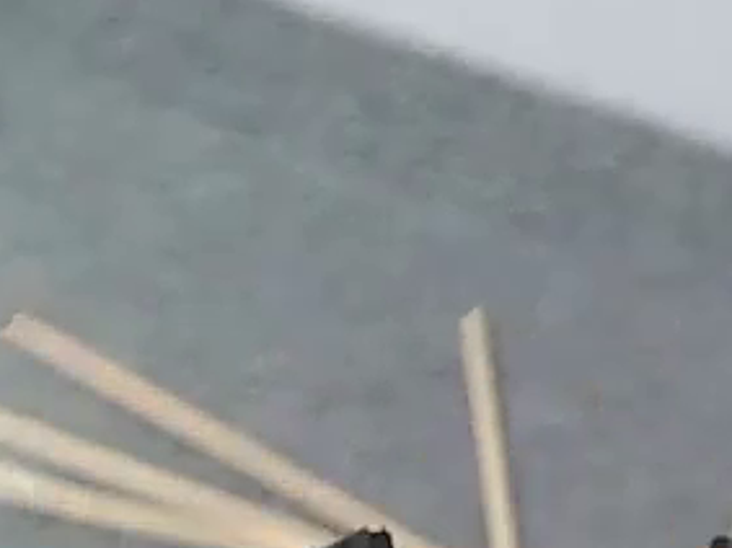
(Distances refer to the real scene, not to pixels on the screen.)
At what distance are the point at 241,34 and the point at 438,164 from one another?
111 millimetres

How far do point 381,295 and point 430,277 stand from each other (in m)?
0.020

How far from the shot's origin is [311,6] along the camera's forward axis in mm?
539

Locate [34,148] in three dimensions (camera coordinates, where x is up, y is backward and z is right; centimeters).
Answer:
(4.7, -46.6, -12.5)

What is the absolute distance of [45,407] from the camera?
0.385 meters

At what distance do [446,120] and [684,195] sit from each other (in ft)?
0.331

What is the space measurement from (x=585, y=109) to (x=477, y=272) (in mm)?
101

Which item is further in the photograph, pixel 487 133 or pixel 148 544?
pixel 487 133

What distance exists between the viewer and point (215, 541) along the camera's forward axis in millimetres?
353

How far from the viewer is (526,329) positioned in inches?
15.90

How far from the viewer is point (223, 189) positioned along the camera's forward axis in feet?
1.480

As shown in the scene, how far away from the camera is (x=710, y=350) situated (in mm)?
396

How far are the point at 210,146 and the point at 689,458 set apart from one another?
22.1cm

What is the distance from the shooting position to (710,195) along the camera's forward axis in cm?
44.6

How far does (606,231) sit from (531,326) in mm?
56

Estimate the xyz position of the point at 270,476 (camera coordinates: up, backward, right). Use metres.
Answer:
(-0.063, -0.366, -0.030)

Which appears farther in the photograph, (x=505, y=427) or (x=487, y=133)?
(x=487, y=133)

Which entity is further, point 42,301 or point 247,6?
point 247,6

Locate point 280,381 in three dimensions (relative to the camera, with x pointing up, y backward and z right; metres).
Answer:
(-0.036, -0.391, -0.028)

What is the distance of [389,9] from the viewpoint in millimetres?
522

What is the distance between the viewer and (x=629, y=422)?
14.82 inches

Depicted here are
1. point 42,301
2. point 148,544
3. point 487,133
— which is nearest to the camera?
point 148,544

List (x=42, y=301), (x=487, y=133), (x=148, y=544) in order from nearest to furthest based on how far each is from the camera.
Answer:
(x=148, y=544) < (x=42, y=301) < (x=487, y=133)
